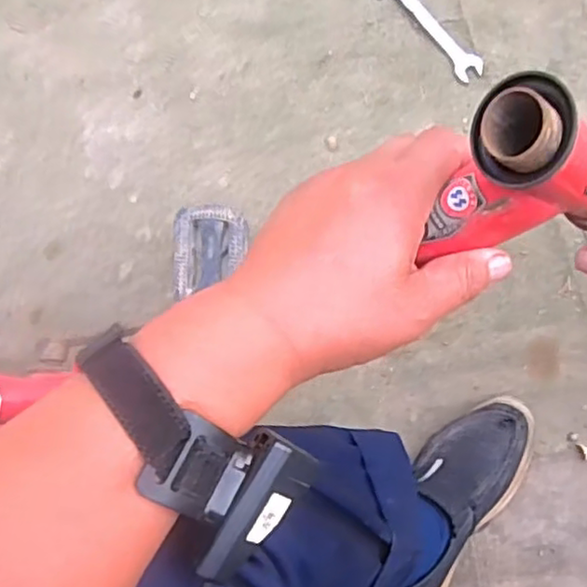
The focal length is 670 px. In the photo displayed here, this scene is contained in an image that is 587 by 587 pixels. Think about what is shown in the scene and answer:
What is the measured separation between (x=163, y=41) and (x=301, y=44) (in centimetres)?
15.0

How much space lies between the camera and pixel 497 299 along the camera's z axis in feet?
2.398

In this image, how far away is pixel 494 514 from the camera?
656 mm

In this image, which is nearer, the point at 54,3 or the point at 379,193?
the point at 379,193

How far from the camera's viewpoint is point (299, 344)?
0.913 feet

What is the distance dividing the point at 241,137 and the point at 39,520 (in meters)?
0.614

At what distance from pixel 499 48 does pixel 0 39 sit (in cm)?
54.2

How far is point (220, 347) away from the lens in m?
0.268

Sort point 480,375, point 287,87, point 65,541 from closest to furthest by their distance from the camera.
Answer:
point 65,541, point 480,375, point 287,87

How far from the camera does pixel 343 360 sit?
0.960 feet

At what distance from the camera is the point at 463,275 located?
313 mm

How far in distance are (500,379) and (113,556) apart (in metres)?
0.549

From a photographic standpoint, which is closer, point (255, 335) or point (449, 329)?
point (255, 335)

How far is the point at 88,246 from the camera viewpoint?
80.2 cm

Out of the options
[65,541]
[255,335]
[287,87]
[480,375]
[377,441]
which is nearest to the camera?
[65,541]

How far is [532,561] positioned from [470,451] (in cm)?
15.0

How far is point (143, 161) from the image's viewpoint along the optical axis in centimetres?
80.7

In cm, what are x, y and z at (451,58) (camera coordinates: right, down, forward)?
(17.5, -24.6, 75.7)

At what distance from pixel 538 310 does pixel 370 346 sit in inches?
18.91

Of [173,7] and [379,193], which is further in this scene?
[173,7]

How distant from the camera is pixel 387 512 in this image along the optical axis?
20.81 inches

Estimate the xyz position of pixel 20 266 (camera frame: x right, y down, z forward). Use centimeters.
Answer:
(-29.4, -2.1, 81.6)

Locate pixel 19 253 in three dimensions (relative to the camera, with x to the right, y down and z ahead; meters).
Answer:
(-0.296, -0.034, 0.819)
